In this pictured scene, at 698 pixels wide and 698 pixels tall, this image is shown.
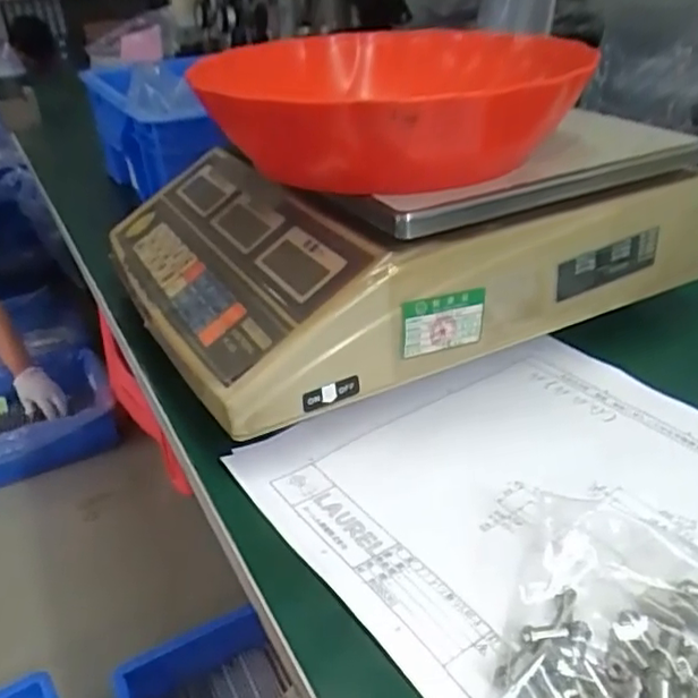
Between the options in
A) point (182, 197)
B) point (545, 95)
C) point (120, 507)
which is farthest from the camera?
point (120, 507)

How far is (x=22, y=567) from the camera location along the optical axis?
4.432 feet

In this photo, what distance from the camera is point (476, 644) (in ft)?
0.802

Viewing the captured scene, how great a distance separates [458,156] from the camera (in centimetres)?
33.0

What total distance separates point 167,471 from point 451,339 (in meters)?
1.077

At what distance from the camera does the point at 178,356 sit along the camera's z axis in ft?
1.174

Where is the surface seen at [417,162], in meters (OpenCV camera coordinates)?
(0.033, -0.089, 0.326)

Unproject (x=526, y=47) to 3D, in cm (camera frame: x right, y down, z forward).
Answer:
(10.7, -18.3, 41.2)

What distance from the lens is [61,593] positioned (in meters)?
1.308

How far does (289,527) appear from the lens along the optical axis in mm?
296

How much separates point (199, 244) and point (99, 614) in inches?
43.33

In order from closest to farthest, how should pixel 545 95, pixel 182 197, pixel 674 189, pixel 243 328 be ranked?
pixel 545 95
pixel 243 328
pixel 674 189
pixel 182 197

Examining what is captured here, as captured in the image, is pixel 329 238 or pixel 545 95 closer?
pixel 545 95

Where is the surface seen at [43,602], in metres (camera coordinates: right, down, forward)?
(-0.588, 0.488, 1.311)

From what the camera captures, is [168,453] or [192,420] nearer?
[192,420]

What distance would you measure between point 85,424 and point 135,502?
7.13 inches

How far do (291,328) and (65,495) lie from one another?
123.4cm

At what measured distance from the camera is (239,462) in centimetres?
33.2

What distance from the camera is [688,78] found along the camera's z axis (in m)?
0.645

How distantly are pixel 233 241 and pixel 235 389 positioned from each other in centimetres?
11.8

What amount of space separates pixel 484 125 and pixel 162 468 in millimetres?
1153

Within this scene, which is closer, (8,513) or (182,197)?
(182,197)

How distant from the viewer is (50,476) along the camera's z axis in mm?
1399
